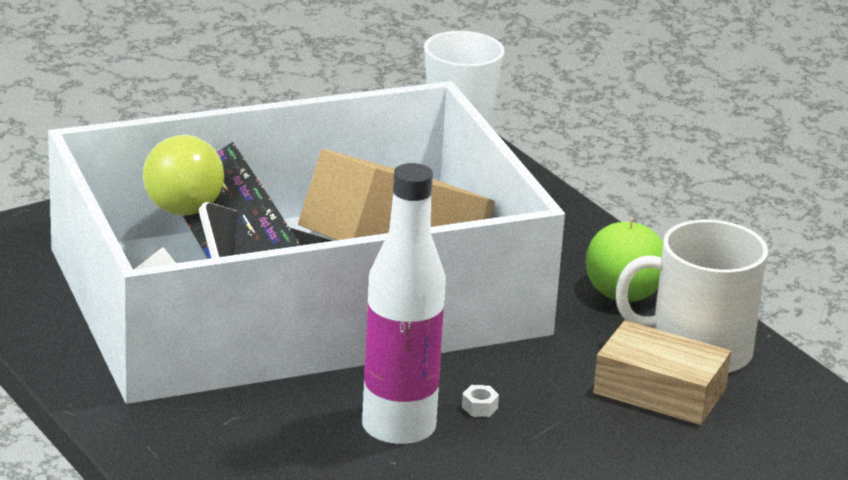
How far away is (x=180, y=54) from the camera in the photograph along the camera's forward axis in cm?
436.8

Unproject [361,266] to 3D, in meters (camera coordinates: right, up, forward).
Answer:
(-0.051, -0.022, 1.991)

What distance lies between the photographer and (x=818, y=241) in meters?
3.894

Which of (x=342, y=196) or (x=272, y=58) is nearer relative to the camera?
(x=342, y=196)

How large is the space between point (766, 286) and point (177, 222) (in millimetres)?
1732

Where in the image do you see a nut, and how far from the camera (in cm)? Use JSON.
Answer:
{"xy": [480, 401], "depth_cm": 197.8}

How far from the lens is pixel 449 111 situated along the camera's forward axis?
224.0cm

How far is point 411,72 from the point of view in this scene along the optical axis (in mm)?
4354

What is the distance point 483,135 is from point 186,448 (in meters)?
0.430

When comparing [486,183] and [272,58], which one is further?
[272,58]

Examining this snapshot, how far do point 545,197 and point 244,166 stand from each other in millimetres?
270

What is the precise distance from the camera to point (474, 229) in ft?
6.608

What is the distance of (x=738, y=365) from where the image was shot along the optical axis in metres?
2.064

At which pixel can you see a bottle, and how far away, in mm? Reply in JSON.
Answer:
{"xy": [405, 318], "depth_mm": 1885}

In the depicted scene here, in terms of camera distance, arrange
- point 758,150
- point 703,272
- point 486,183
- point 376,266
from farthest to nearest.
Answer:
point 758,150 → point 486,183 → point 703,272 → point 376,266

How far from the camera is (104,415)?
1957mm

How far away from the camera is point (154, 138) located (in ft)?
7.066

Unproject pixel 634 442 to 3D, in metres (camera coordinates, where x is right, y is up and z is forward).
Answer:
(0.170, -0.164, 1.963)

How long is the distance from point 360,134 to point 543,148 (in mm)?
1913
